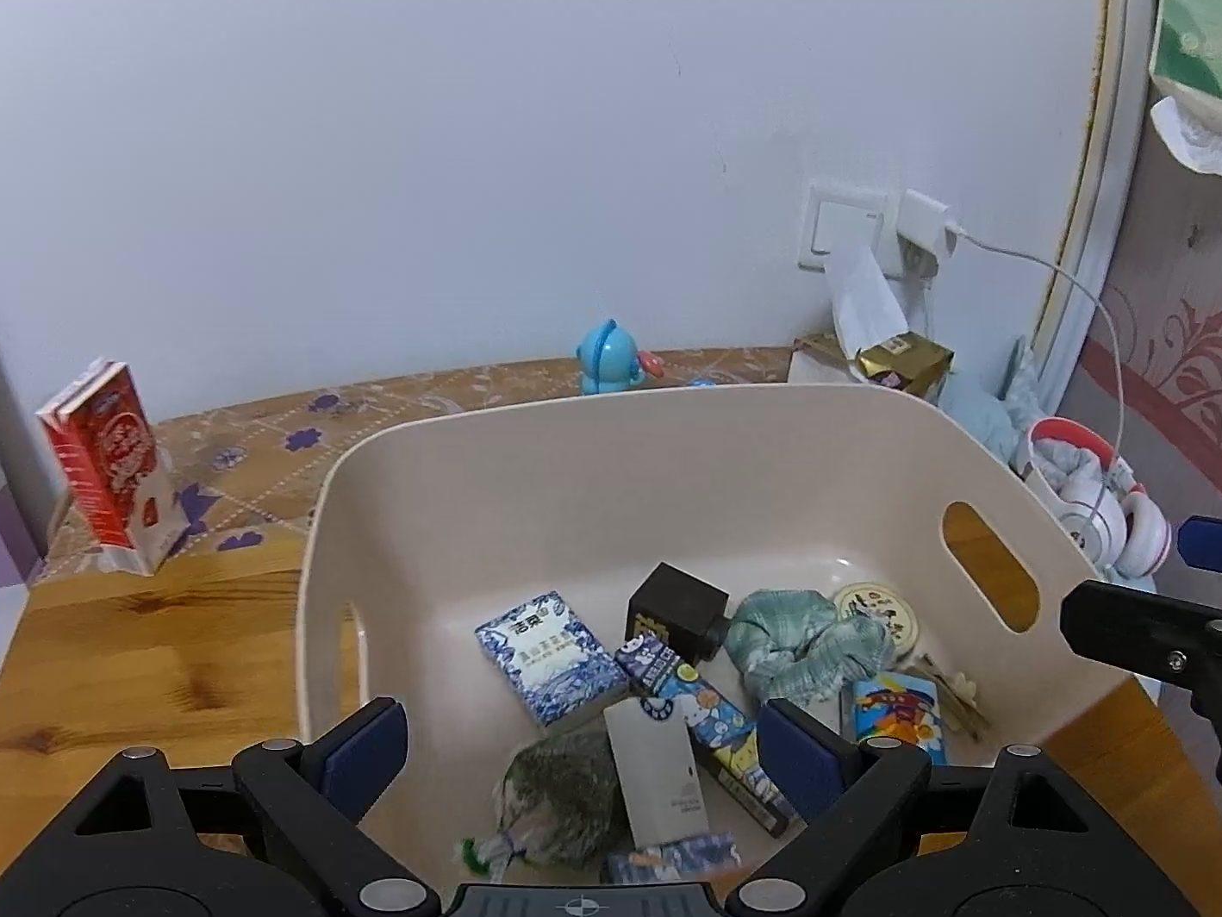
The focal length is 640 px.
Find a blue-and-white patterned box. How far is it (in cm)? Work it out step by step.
Location: (549, 657)
Opposite edges: (514, 688), (591, 633)
Span in pixels = sqrt((591 - 514)**2 + (688 - 633)**2) = 95 px
Physical span ~ 4.5 cm
Distance = focal length * physical span / span in pixels = 640 * 4.5 / 95 = 30.3 cm
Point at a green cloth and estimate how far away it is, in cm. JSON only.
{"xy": [788, 641], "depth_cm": 28.7}
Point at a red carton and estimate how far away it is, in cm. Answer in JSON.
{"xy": [94, 423], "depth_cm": 27.9}
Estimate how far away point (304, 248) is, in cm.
44.2
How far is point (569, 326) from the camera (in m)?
0.55
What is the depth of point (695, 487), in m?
0.32
